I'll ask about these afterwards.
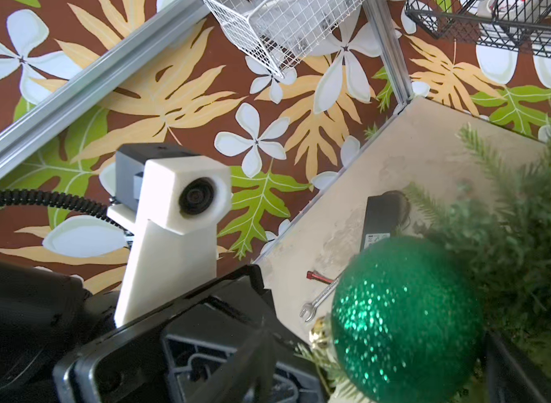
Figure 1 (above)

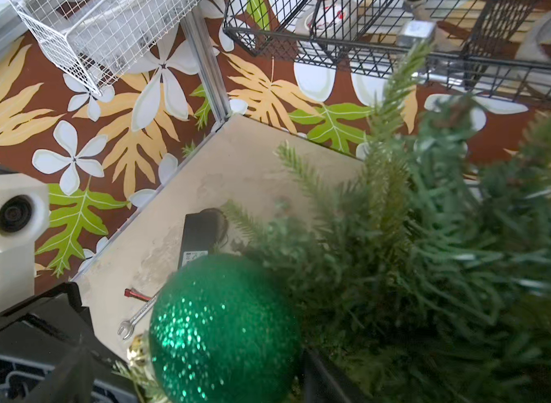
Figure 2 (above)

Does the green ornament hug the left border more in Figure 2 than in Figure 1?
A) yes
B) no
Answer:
A
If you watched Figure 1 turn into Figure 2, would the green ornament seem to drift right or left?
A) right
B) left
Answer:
B
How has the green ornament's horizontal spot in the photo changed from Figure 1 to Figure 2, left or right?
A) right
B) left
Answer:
B
